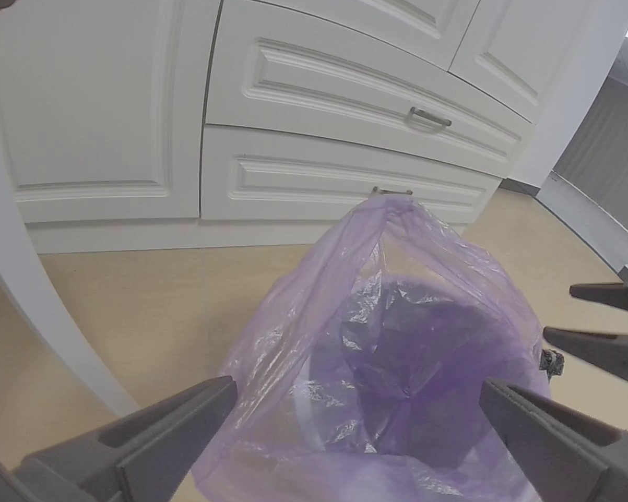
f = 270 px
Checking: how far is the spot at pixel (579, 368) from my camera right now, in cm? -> That's 50.7 cm.
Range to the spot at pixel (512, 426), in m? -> The depth is 0.060 m.
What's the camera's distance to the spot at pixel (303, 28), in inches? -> Estimated at 12.3 in.
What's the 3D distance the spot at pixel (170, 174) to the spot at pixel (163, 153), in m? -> roughly 0.038 m
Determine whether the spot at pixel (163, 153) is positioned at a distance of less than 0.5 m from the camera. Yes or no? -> yes
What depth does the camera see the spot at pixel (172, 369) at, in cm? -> Approximately 36.3 cm.
